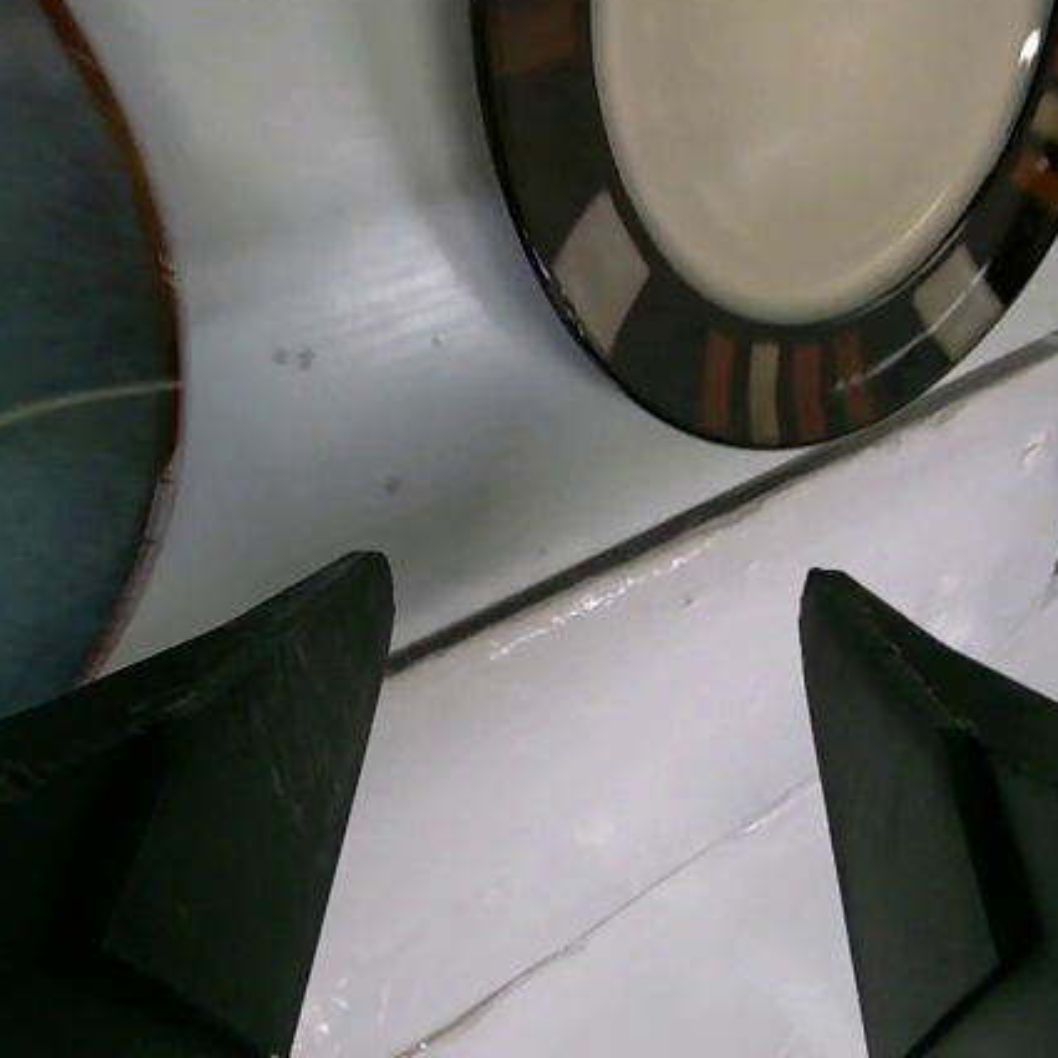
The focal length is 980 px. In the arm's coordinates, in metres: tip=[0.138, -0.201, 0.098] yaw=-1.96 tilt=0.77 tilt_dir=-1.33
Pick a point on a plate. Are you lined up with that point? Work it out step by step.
Plate: at (797, 100)
Going straight down, the gripper lands at: (351, 403)
Error right in the image ≈ 0.127 m
Error up in the image ≈ 0.055 m
Image right, in the arm's axes = (cos(yaw), sin(yaw)) = (cos(-1.96), sin(-1.96)) = (-0.379, -0.925)
Image up, in the arm's axes = (-sin(yaw), cos(yaw)) = (0.925, -0.379)
Move = error right · image right + error up · image up = 0.127 · (-0.379, -0.925) + 0.055 · (0.925, -0.379) = (0.003, -0.138) m
New position = tip + move = (0.138, -0.201) + (0.003, -0.138) = (0.141, -0.339) m
Length of the move = √(0.003² + (-0.138)²) = 0.138 m
Lined up (within 0.02 m)? 0.138 ≥ 0.02, so no
